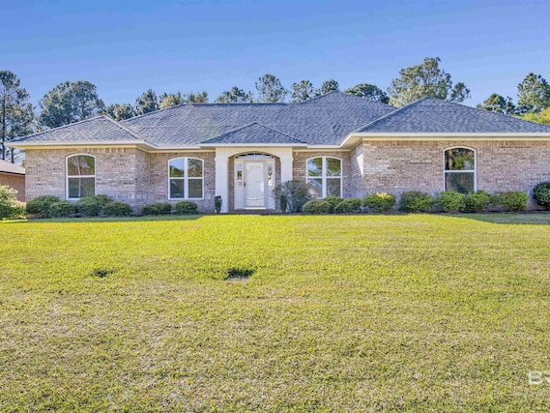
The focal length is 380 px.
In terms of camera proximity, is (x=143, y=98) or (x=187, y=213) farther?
(x=143, y=98)

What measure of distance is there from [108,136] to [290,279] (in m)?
13.4

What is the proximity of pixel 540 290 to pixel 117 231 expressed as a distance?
8.31 metres

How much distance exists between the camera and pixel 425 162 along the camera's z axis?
48.8 ft

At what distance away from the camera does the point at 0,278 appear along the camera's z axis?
5248 millimetres

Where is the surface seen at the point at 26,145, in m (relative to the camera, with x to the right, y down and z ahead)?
(-10.38, -2.55, 15.97)

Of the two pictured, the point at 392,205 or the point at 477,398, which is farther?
the point at 392,205

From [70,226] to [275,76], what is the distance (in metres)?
42.5

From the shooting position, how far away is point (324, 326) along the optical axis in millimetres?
3801

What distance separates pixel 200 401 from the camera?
2.73m

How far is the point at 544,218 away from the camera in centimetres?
1100

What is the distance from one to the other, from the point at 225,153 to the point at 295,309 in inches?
512

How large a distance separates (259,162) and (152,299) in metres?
13.8

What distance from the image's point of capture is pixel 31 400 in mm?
2756

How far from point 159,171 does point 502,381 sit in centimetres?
1666

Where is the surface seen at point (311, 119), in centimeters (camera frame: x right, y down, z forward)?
(194, -459, 1981)

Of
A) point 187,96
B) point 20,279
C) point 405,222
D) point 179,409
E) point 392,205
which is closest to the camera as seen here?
point 179,409

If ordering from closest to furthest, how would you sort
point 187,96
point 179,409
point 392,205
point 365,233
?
point 179,409
point 365,233
point 392,205
point 187,96

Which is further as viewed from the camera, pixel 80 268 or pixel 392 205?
pixel 392 205

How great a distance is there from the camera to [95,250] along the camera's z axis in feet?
22.4

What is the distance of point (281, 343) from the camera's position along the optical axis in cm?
348

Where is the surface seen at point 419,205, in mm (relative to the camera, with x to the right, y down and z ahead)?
(5362, -37, 13893)

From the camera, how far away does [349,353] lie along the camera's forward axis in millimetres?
3301
